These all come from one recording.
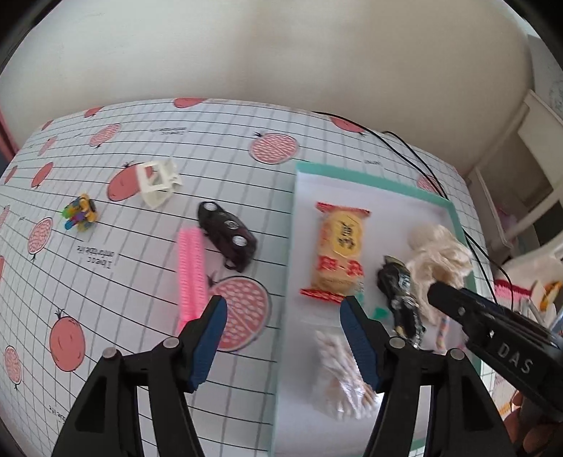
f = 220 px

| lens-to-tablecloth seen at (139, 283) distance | 6.9 inches |
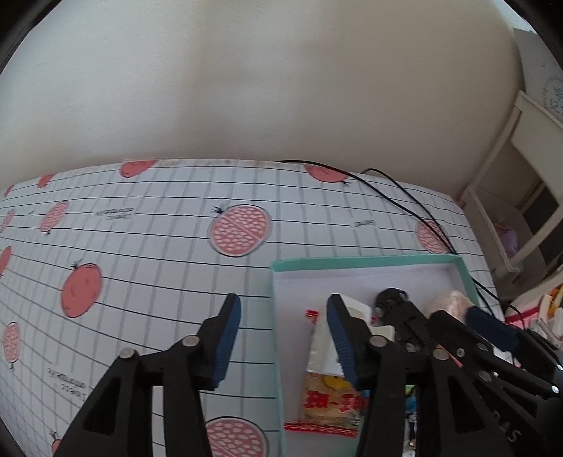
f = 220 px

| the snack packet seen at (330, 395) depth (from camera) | 4.5 inches |
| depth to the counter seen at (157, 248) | 8.0 inches |
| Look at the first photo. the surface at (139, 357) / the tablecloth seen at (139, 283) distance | 5.5 inches |
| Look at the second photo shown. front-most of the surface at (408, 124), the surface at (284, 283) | The surface at (284, 283) |
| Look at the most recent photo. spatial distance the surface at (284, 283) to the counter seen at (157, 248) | 5.3 inches |
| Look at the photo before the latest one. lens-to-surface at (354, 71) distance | 12.6 inches |
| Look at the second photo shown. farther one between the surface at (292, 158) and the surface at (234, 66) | The surface at (292, 158) |
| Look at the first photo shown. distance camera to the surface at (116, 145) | 10.6 inches |
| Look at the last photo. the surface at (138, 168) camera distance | 11.0 inches |
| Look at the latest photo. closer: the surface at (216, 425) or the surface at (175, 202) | The surface at (216, 425) |
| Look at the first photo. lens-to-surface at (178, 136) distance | 11.2 inches |
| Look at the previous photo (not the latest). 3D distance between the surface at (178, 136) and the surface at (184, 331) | 11.7 inches |
